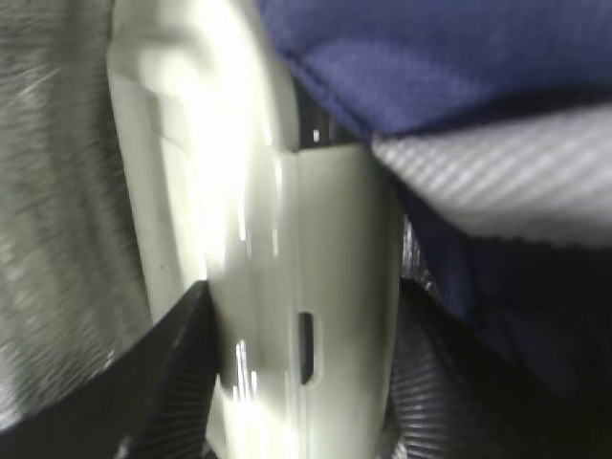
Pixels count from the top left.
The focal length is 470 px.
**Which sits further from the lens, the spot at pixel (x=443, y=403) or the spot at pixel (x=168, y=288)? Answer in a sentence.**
That's the spot at pixel (x=168, y=288).

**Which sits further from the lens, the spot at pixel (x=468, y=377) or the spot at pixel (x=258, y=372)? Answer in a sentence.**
That's the spot at pixel (x=258, y=372).

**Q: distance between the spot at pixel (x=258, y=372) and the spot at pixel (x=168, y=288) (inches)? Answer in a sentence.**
It's about 2.0 inches.

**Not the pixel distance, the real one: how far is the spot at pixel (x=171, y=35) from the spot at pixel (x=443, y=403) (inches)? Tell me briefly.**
Looks like 3.4 inches.

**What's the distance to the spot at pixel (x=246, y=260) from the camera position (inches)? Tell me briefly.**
3.6 inches, roughly.

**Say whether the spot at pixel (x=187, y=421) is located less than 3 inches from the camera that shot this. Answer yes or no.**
no

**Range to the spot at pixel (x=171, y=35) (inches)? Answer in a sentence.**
The camera is 3.7 inches from the spot at pixel (x=171, y=35).

